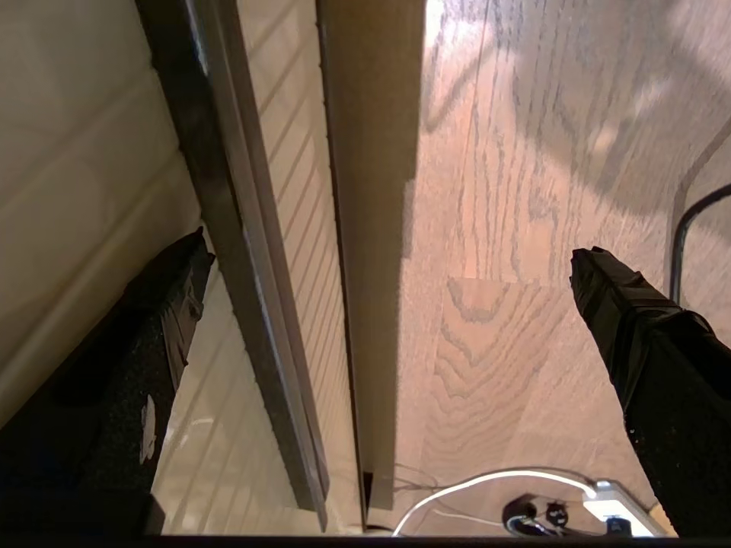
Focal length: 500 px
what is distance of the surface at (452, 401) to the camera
about 27.4 in
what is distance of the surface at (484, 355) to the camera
about 23.9 in
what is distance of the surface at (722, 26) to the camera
about 12.5 in
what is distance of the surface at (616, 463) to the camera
about 30.4 in
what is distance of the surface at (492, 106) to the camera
about 14.6 in
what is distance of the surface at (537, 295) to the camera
about 20.3 in
